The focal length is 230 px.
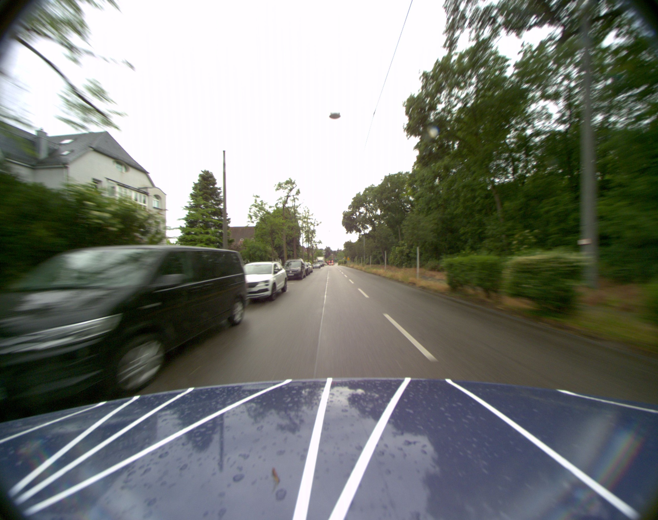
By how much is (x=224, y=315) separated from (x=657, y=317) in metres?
7.42

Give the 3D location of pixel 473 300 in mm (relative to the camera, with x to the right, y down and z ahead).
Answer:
(5241, 1381, 8470)

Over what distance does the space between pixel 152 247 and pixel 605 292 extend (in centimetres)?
1926

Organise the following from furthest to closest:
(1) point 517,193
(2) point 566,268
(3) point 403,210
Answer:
(3) point 403,210, (1) point 517,193, (2) point 566,268

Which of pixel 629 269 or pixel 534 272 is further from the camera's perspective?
pixel 629 269

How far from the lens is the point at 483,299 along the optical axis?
329 inches

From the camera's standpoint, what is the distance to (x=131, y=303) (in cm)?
293

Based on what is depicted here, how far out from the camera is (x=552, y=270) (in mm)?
4987

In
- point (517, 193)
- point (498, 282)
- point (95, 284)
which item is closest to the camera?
point (95, 284)

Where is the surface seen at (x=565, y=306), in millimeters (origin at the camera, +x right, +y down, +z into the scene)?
(5218, 981, 5122)

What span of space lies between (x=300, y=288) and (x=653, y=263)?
49.7ft

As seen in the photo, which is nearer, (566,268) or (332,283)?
(566,268)

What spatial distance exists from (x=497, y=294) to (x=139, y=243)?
46.1 ft

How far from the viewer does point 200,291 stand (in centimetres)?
433

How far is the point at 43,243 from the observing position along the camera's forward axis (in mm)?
6609

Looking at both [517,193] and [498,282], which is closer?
[498,282]

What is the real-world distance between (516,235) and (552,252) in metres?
2.07

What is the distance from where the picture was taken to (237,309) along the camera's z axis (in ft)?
19.4

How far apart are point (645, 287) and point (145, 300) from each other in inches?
619

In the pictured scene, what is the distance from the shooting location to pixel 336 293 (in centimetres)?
1160

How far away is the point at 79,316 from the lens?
2.56m

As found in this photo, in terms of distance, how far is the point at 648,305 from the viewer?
3501mm

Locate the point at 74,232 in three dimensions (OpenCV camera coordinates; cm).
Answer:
(-869, -103, 786)
